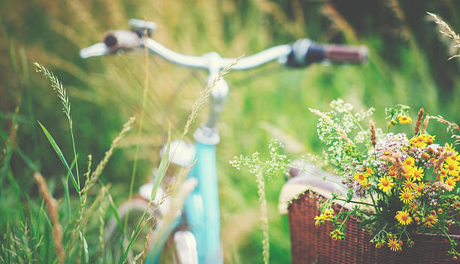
- need width of the handlebar grip at (324, 53)
Use millimeters.
= 31
- Which of the two, the bicycle handlebar at (217, 62) or the handlebar grip at (324, 53), is bigger when measured along its longest axis?
= bicycle handlebar
- The grass blade at (59, 155) — depth? Use millimeters.
= 575
- The grass blade at (59, 155): how wide? Use millimeters.
= 7
- What is the longest measurement of the grass blade at (59, 155)? Use millimeters.
= 115
- What distance is there between the green leaf at (161, 166) and the handlebar grip at (324, 53)? Use millimeters.
= 430
- Which is at less depth: the handlebar grip at (324, 53) or the green leaf at (161, 166)?
= green leaf
